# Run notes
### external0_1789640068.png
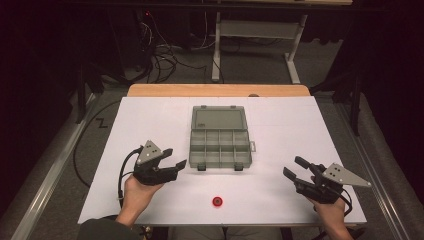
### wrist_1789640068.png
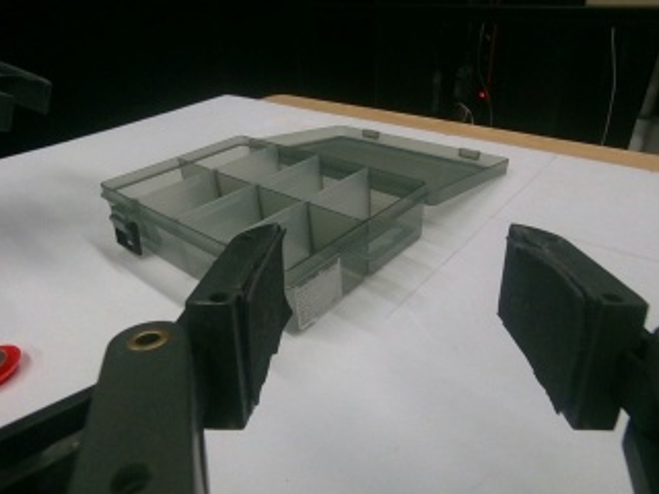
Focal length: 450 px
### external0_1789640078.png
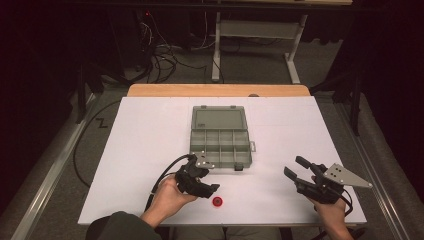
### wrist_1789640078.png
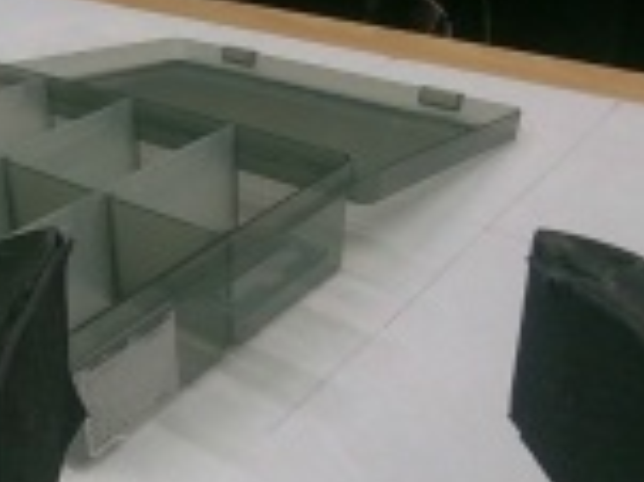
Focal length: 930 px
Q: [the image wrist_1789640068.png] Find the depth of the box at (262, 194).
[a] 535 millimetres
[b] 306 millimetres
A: b
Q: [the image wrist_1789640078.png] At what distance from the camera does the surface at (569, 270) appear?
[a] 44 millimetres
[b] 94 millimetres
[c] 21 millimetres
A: b
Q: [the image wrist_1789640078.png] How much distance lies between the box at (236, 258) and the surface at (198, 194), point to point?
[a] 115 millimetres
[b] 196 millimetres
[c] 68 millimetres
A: c
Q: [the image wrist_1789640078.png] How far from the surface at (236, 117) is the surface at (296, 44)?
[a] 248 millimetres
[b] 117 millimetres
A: b
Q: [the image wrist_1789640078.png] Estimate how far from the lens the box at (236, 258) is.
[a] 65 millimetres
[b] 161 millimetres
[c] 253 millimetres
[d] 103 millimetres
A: c
